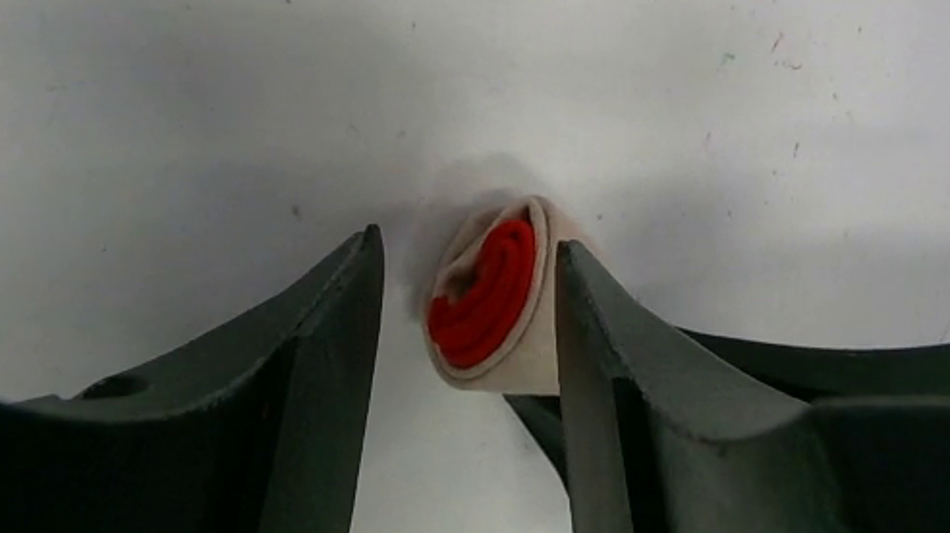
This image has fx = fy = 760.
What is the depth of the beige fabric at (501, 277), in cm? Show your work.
Actual size ~ 4.7 cm
Edges: (483, 390), (514, 203)
Apparent size = sqrt((514 - 483)**2 + (390 - 203)**2) = 190 px
Depth = focal length * actual size / apparent size = 760 * 4.7 / 190 = 18.8 cm
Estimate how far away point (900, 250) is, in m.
0.410
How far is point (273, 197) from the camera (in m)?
0.182
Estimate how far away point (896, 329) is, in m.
0.429
